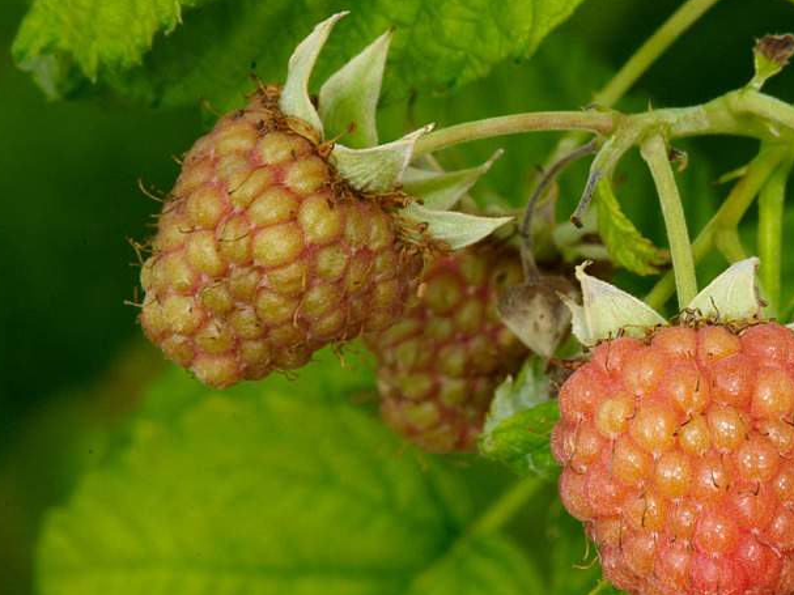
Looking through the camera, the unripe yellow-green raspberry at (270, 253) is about 6.6 inches away.
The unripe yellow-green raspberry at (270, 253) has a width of 0.6 inches.
